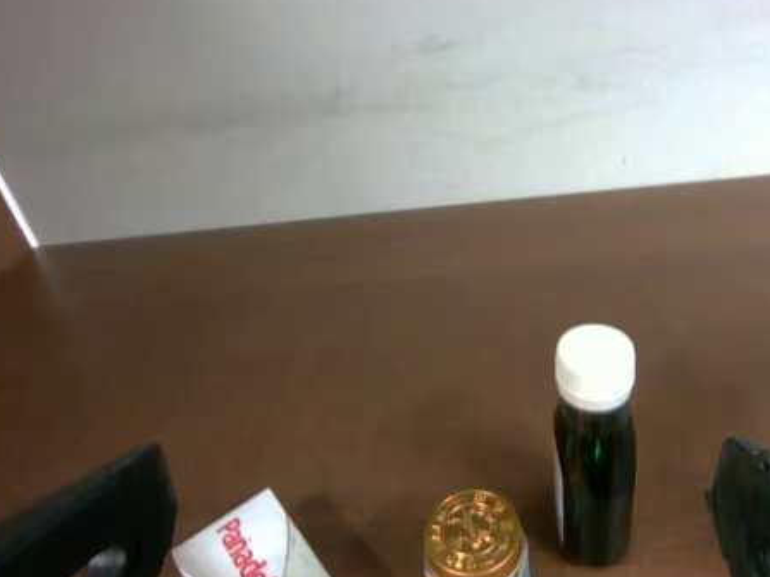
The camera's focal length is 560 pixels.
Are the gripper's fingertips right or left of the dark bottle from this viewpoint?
left

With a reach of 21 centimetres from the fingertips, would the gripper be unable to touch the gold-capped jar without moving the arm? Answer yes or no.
no

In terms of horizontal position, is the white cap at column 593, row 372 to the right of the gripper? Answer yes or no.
yes

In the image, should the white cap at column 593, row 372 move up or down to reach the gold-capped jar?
down

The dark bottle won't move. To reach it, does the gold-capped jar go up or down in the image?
up

